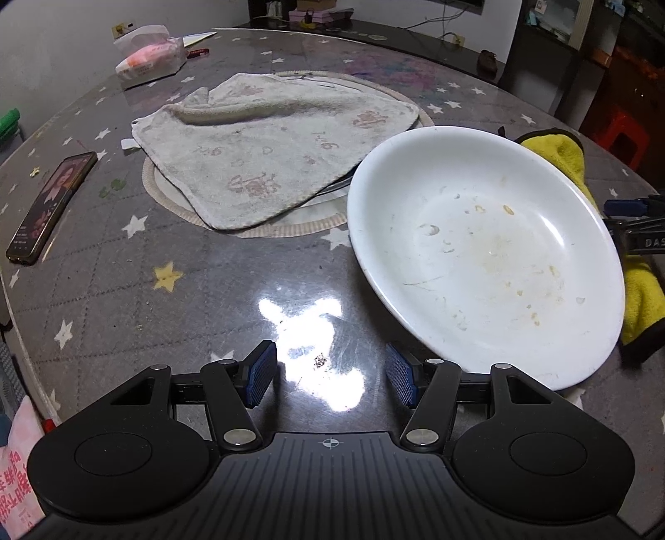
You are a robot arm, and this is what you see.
(1) How much more distant from the viewpoint is the spot at (x=405, y=128) than the table at pixel (x=200, y=291)?
A. 105 millimeters
B. 50 millimeters
Solution: A
(2) If you stretched a string from the grey towel at pixel (x=267, y=149) straight to the spot at (x=407, y=45), how long would it be?
A. 1825 millimeters
B. 389 millimeters
C. 842 millimeters
Solution: A
(3) How far back from the lens is the grey towel at pixel (x=267, y=149)?
A. 287 millimeters
B. 545 millimeters
C. 1035 millimeters
D. 151 millimeters
Solution: A
(4) Which object, the spot at (x=170, y=250) or the spot at (x=320, y=83), has more distance to the camera?
A. the spot at (x=170, y=250)
B. the spot at (x=320, y=83)
Solution: B
(5) Looking at this photo, what's the depth of the spot at (x=417, y=108)?
A. 633 millimeters
B. 325 millimeters
Solution: B
(6) Say how far the spot at (x=320, y=83) is from the table at pixel (x=200, y=291).
A. 329 millimeters
B. 224 millimeters
Solution: A
(7) Distance from camera to the spot at (x=407, y=45) minus distance to the spot at (x=219, y=335): what is it?
A. 1868 millimeters
B. 1303 millimeters
Solution: B
